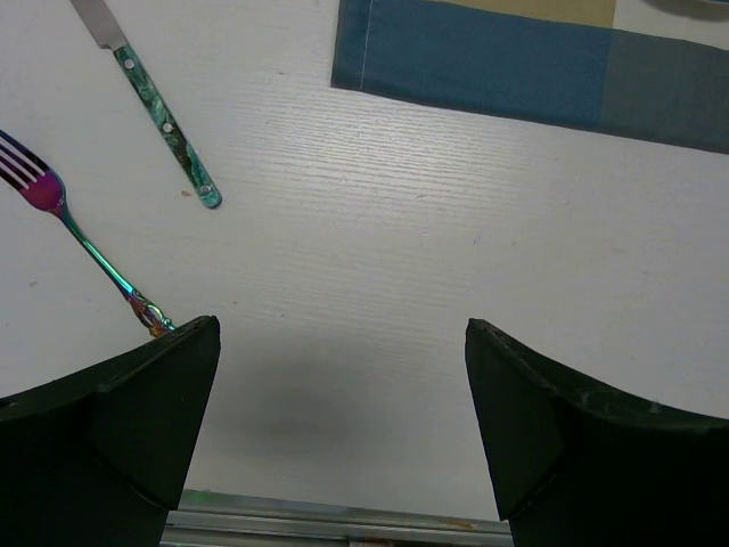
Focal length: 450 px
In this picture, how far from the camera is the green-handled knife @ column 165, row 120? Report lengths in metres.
That's 0.290m.
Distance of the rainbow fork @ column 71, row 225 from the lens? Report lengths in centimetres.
It's 29.7cm away.
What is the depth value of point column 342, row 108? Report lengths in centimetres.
It's 29.8cm away.
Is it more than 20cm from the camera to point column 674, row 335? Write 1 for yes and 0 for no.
1
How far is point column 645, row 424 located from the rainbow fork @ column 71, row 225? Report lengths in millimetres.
335mm or so.
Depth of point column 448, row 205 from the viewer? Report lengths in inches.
About 12.1in.
